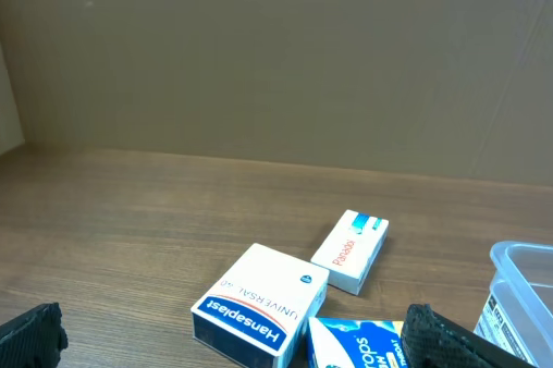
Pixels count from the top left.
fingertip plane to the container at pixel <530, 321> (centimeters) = 7
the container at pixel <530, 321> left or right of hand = right
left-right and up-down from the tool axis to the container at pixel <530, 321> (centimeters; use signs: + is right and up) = [16, -7]
